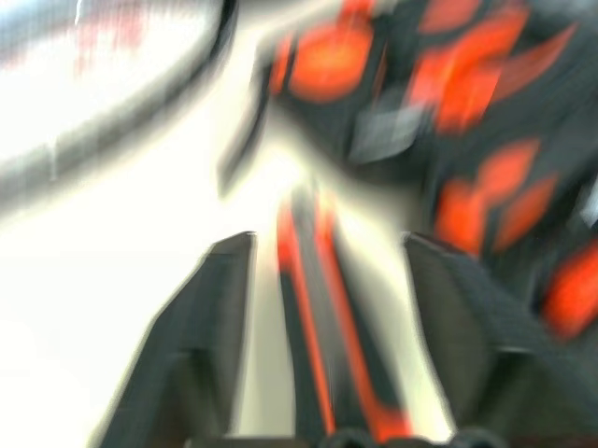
### How far back from the lens is the spot at 282,312? (in mm)
That's 143 millimetres.

### How far back from the lens is the spot at 500,211? (in mm)
That's 132 millimetres.

### How far back from the lens is the spot at 553,217? (in mm)
That's 133 millimetres.

### How far back from the lens is the spot at 95,177? (in mm)
That's 217 millimetres.

### How far back from the lens is the spot at 144,123? (in mm)
That's 227 millimetres.

### How far back from the lens is the spot at 484,98? (in mm)
That's 169 millimetres.

### At what distance from the camera does the spot at 473,131 appear? (in mm)
Estimated at 158 millimetres.

